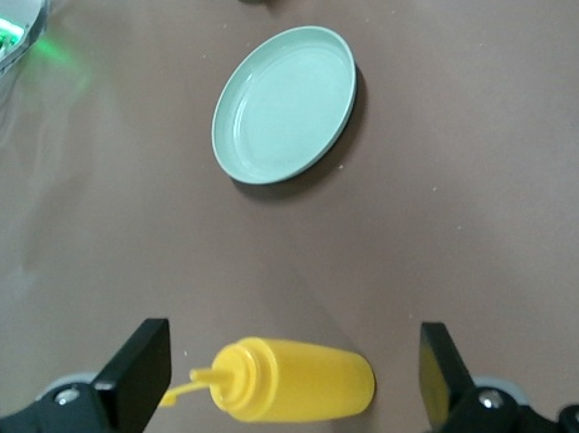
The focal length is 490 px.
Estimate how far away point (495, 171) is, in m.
0.410
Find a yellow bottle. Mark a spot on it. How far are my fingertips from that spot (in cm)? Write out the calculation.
Where the fingertips would meet: at (299, 337), depth ≈ 16.4 cm
Yellow bottle: at (259, 378), depth ≈ 29.2 cm
Ahead = object depth − fingertip depth = 29.2 − 16.4 = 12.8 cm
Right of the fingertips ≈ -3.2 cm
Down from the fingertips ≈ 7.2 cm
Straight-line distance = √(ahead² + right² + down²) = √(12.8² + (-3.2)² + 7.2²) = 15.0 cm
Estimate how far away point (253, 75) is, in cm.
61.0
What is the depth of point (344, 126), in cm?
51.4
